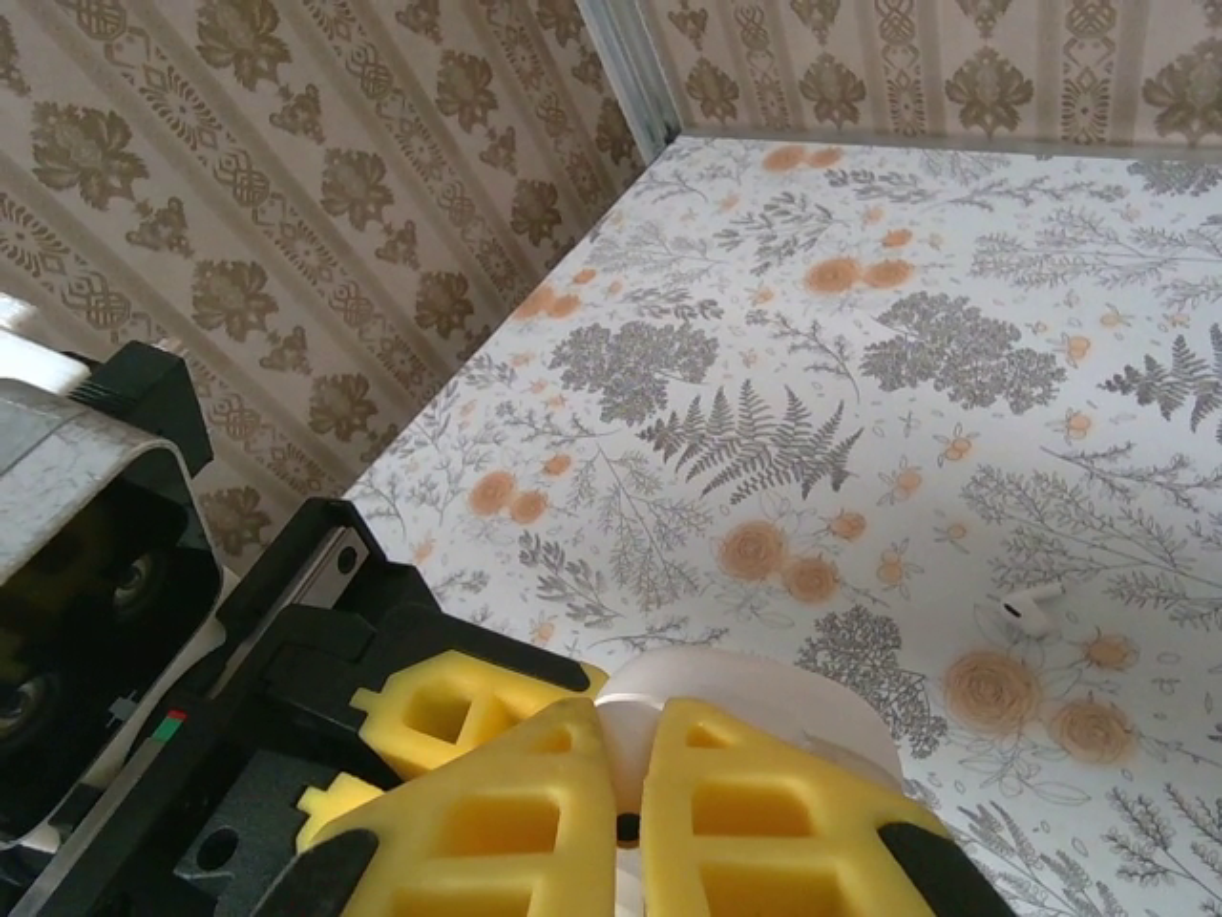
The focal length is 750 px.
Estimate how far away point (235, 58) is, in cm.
55.1
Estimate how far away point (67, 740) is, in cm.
9.3
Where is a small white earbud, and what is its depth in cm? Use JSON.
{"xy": [1020, 606], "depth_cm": 35.3}
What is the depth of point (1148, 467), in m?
0.38
